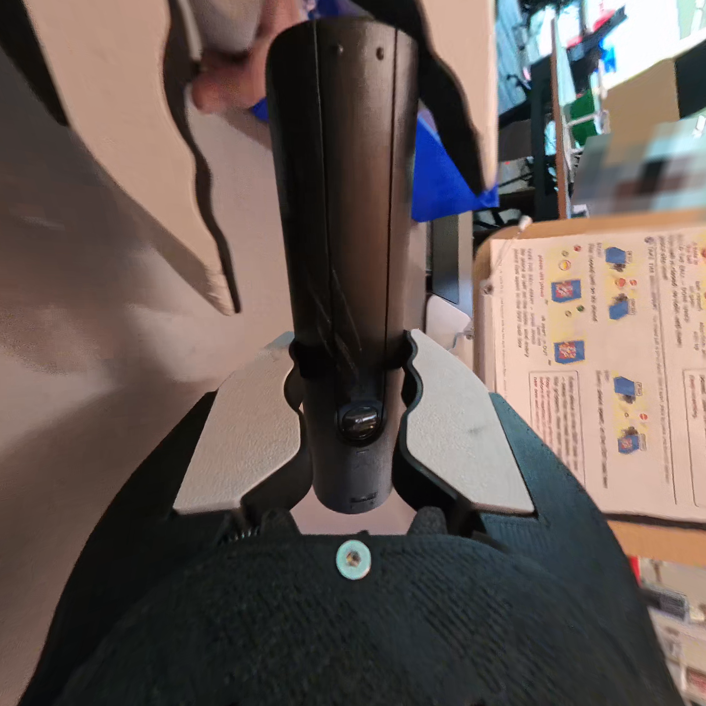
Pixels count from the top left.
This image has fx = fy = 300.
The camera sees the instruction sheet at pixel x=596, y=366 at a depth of 0.30 m.
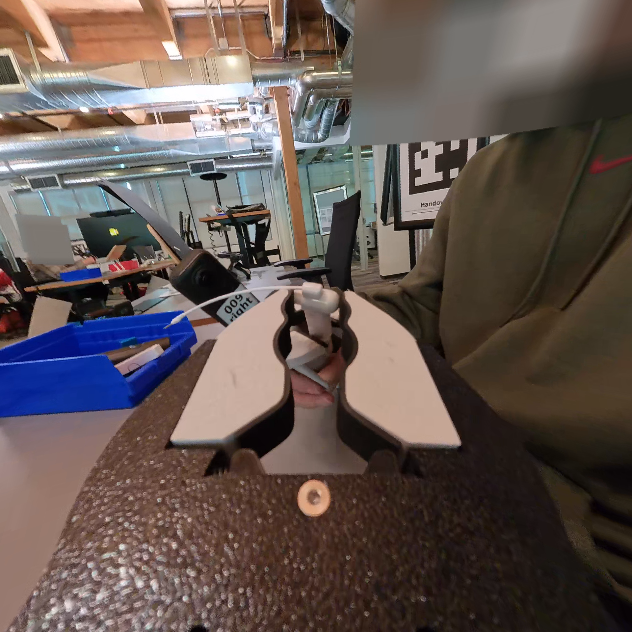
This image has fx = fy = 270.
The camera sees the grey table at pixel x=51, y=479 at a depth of 0.31 m.
